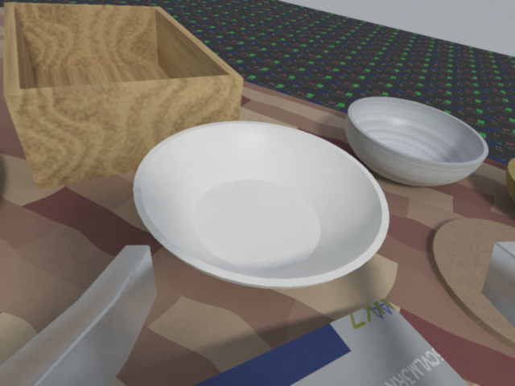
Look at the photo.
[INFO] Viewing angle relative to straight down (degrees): 51 degrees
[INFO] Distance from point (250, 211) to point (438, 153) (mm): 172 millimeters
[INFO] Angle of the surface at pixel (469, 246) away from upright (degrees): 90 degrees
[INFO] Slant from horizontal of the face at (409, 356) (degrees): 13 degrees
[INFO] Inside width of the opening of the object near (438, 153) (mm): 93 millimeters
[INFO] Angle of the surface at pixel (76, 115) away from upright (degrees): 0 degrees
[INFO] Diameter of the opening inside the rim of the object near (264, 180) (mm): 120 millimeters
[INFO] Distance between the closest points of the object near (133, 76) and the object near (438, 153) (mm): 78 millimeters
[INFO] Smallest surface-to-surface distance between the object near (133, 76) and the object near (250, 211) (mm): 8 millimeters
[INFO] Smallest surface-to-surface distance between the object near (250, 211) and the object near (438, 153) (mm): 25 millimeters
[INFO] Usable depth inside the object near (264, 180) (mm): 27 millimeters
